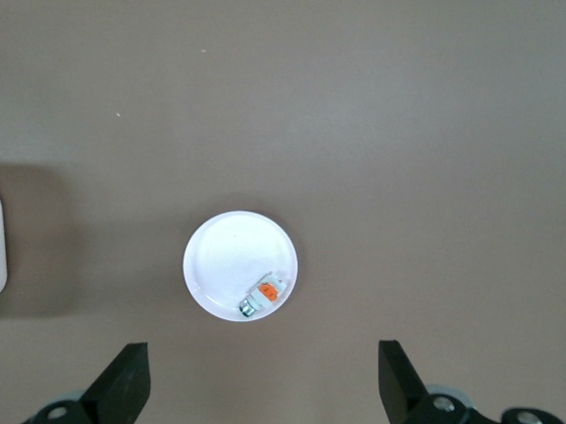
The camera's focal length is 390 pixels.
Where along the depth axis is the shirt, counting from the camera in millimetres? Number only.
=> Not in this picture
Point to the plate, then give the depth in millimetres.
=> (239, 256), 643 millimetres
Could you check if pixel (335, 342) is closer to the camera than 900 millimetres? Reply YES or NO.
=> YES
